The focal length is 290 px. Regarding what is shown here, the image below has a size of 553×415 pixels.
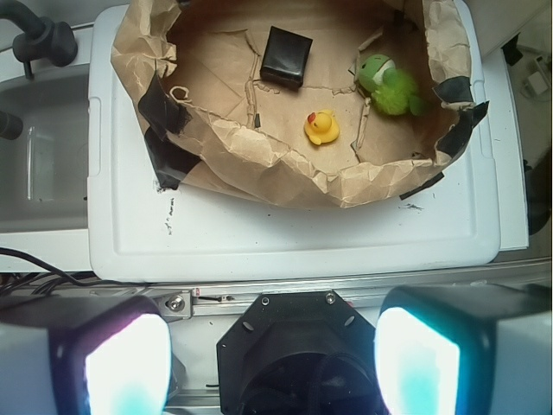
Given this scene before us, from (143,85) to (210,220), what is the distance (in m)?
0.133

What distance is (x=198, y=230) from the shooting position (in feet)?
0.888

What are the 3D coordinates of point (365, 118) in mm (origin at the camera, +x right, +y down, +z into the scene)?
(102, -92, 280)

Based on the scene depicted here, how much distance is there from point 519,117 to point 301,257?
29.0 centimetres

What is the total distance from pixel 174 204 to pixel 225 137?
0.120 meters

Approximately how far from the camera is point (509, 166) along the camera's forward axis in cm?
28.3

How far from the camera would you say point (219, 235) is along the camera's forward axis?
0.271 meters

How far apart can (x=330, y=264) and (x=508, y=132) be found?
244mm

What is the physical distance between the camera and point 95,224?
0.879 feet

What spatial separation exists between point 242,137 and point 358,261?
17.0cm

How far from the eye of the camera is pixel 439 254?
276 mm

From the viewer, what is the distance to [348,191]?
18.5 cm

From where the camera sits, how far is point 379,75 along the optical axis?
0.248m

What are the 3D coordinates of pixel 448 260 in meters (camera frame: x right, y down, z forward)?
(0.186, 0.049, 0.276)

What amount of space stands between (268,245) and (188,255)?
7.6 cm

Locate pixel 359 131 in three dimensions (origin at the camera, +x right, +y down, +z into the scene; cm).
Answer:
(9.6, -7.9, 28.0)

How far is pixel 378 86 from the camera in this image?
25.3 centimetres

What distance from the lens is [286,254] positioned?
272 mm
